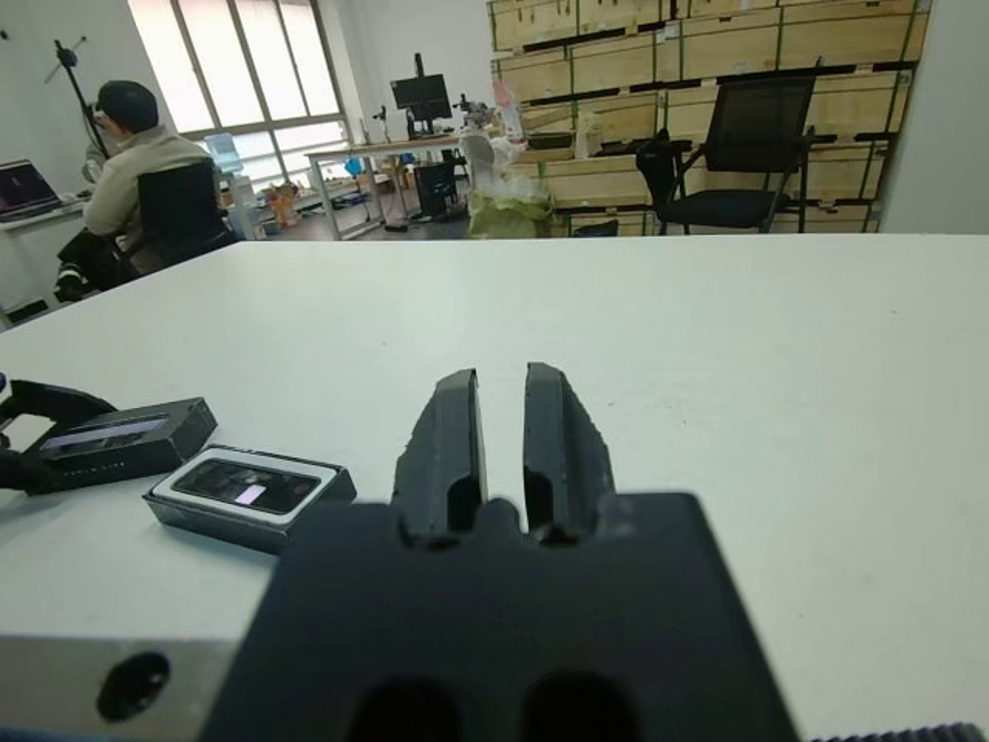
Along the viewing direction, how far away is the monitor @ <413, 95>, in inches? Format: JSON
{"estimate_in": 140}

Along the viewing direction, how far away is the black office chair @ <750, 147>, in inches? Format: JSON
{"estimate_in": 81}

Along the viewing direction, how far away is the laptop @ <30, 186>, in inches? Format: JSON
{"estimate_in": 84}

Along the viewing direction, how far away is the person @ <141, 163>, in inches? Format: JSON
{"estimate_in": 68}

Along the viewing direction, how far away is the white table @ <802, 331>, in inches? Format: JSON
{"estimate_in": 15}

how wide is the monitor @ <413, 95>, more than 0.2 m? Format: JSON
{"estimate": true}

